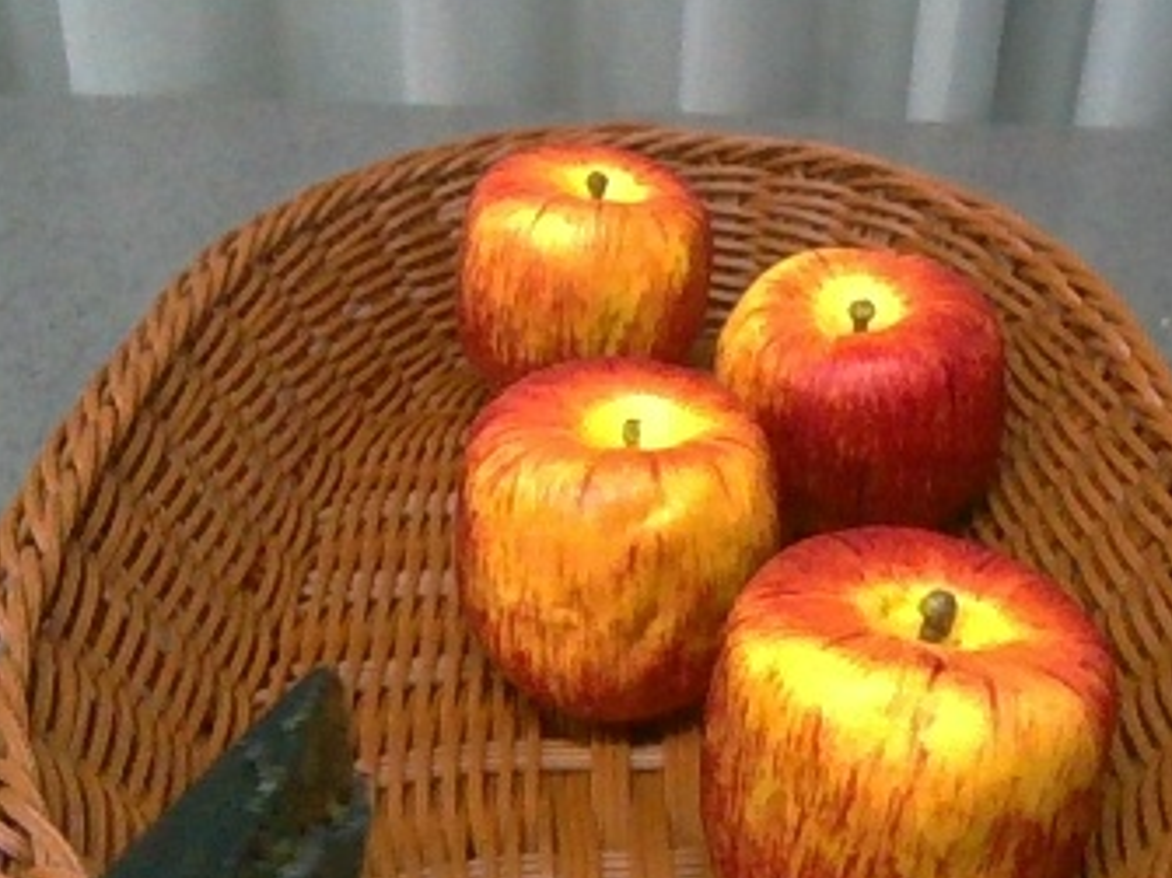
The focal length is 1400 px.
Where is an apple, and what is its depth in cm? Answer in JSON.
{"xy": [907, 711], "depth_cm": 20.3}
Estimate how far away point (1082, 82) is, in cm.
67.2
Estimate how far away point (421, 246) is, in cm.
41.9
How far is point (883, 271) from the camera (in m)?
0.336
